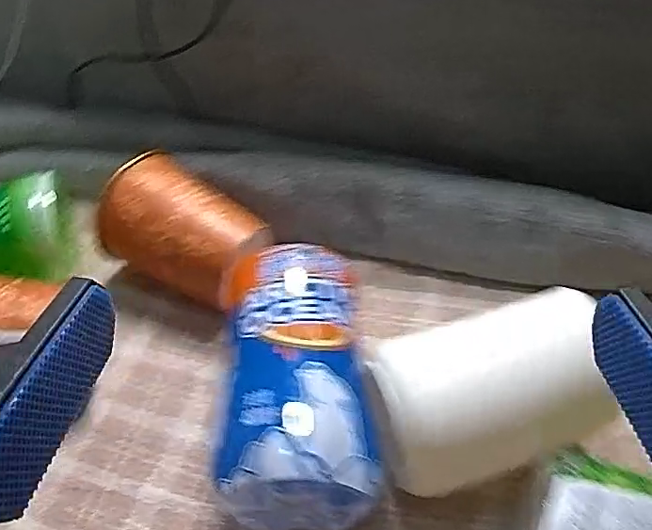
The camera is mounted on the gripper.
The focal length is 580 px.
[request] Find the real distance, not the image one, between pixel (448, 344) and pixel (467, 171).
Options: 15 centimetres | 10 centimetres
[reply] 15 centimetres
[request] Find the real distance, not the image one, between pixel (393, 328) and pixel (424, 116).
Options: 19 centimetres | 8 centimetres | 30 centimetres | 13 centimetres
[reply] 13 centimetres
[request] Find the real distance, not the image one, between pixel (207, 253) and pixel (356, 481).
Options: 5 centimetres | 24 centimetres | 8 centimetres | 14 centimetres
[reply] 14 centimetres
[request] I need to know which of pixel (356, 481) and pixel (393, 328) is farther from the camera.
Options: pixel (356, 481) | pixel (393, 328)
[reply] pixel (393, 328)
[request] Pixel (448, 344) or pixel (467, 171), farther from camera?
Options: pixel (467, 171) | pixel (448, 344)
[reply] pixel (467, 171)
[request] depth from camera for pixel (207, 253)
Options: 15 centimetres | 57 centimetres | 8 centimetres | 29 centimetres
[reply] 29 centimetres
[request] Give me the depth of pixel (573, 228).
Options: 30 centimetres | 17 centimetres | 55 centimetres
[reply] 30 centimetres
